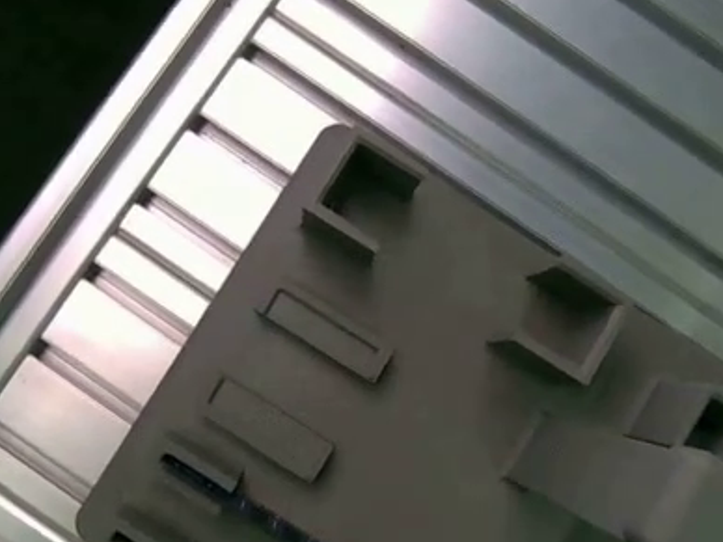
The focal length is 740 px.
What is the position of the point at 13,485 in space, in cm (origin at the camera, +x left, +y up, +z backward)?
(14.8, -9.1, -29.9)

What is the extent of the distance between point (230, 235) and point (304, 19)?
0.102m

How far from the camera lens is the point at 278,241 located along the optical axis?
315 millimetres

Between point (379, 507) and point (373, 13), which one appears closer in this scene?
point (379, 507)

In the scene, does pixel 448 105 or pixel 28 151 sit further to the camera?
pixel 28 151

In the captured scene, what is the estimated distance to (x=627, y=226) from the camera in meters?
0.336

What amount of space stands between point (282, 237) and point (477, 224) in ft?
0.277

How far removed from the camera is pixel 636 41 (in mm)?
345

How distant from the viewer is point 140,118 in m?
0.322

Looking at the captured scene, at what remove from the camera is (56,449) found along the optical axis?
30.2 cm

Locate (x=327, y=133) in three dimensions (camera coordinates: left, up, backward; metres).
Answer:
(0.015, 0.060, -0.324)

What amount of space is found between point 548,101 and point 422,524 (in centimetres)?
19.3

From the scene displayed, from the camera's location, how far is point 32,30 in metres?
1.111

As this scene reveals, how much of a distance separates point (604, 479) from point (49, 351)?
0.743ft

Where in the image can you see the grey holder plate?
[442,399]

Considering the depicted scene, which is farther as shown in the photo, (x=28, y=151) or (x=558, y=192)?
(x=28, y=151)

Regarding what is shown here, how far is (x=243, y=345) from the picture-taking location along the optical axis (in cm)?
30.8

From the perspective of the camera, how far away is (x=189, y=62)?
0.327 m
